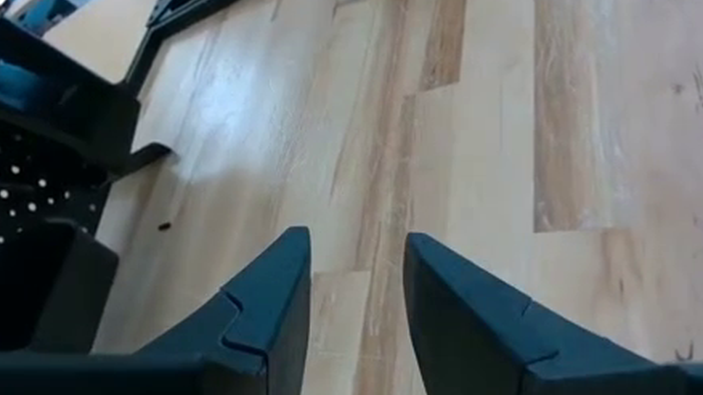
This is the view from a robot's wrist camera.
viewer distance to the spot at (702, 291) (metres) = 0.210
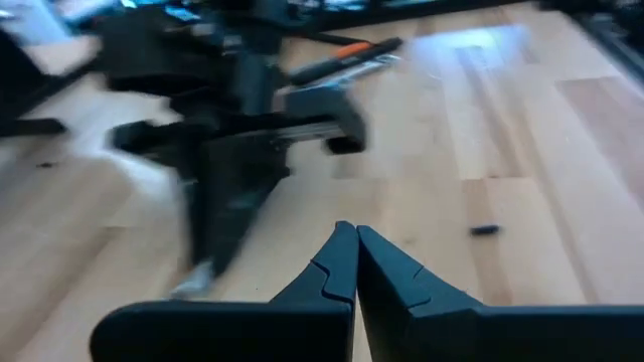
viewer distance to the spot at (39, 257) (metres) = 0.239
